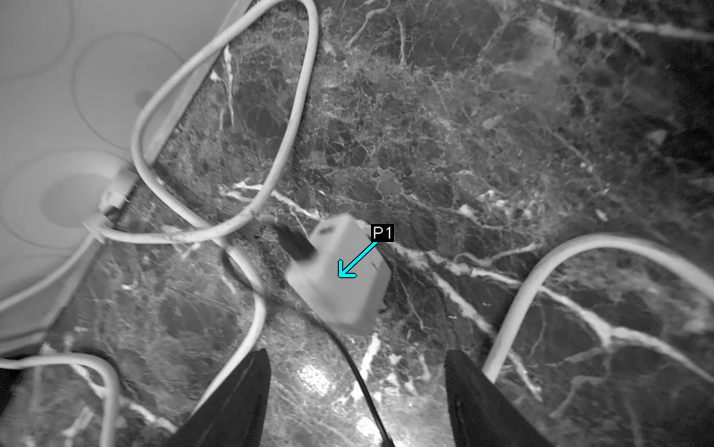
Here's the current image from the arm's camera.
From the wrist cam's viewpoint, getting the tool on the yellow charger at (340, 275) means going up.
